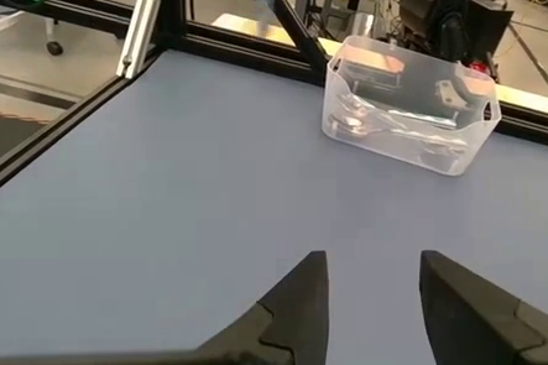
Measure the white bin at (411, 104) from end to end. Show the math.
True span: about 18.6 cm
Edge pixels: (327, 79), (490, 131)
Apparent span = sqrt((490 - 327)^2 + (131 - 79)^2) = 171 px
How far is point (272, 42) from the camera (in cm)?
61.0
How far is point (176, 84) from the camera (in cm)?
50.3
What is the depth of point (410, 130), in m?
0.450
